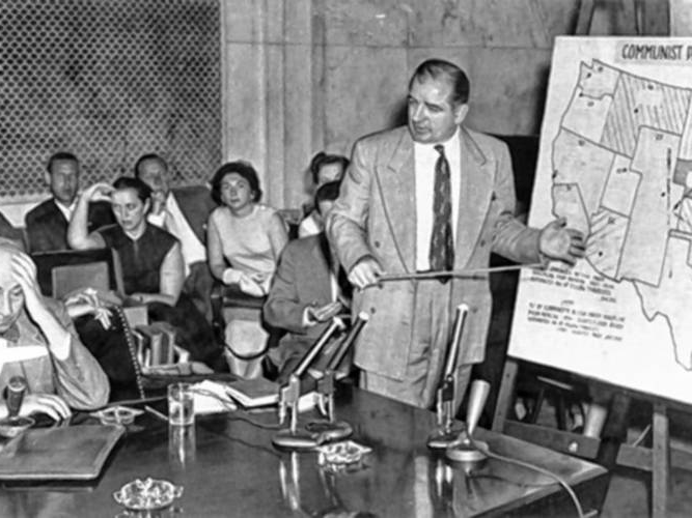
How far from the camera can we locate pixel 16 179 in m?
7.29

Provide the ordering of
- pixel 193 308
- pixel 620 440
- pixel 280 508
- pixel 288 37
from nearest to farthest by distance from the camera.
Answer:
1. pixel 280 508
2. pixel 620 440
3. pixel 193 308
4. pixel 288 37

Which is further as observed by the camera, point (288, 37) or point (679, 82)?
point (288, 37)

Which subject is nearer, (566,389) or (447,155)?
(447,155)

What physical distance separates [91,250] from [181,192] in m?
2.67

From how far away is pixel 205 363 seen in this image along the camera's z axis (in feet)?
19.3

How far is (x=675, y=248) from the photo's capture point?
12.8 ft

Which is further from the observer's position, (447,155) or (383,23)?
(383,23)

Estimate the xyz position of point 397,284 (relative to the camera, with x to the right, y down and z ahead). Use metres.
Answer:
(0.19, 0.09, 4.30)

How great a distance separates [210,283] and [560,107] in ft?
9.51

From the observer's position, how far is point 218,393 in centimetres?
346

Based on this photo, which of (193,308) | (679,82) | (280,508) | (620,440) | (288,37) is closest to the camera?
(280,508)

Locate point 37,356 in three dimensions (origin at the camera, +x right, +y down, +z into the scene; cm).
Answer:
(-95, 30, 354)

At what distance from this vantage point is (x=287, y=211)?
823 cm

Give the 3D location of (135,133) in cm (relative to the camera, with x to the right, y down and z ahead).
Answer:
(-143, -85, 782)

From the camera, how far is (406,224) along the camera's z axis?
4312 mm

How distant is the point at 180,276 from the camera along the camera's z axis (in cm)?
640

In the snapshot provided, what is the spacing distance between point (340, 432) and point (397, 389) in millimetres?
1288

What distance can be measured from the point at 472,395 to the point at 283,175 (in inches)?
214

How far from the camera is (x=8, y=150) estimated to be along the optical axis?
7.25 meters

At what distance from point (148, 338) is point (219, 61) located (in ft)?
11.4

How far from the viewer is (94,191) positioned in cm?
663

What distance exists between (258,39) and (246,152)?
0.81 meters
